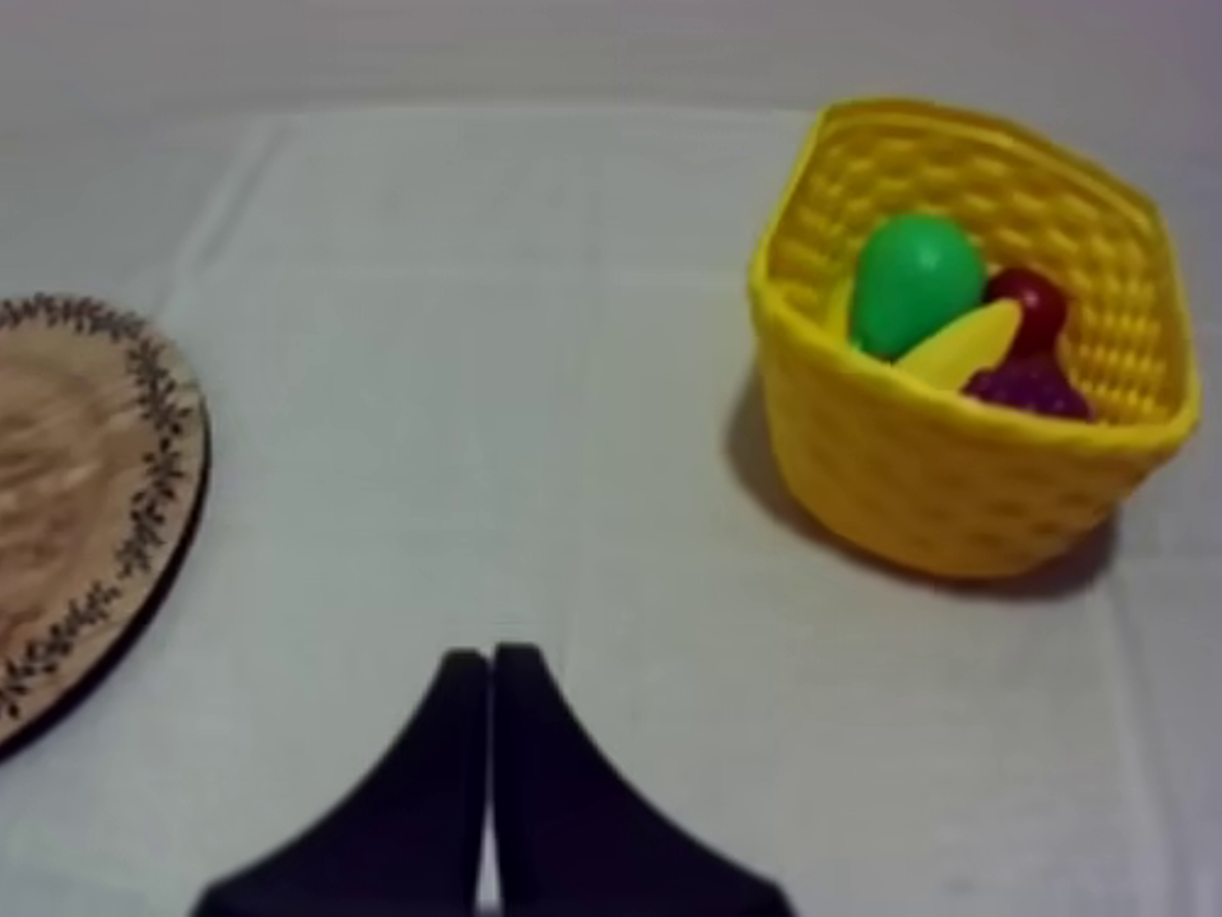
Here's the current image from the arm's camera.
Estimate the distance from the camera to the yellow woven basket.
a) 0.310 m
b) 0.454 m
a
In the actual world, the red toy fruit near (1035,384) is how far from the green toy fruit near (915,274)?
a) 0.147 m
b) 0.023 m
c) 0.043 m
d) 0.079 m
d
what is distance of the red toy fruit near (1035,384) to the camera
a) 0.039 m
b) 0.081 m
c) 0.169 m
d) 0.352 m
d
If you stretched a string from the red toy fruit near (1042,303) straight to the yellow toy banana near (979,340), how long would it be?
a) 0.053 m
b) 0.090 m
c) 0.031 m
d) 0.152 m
a
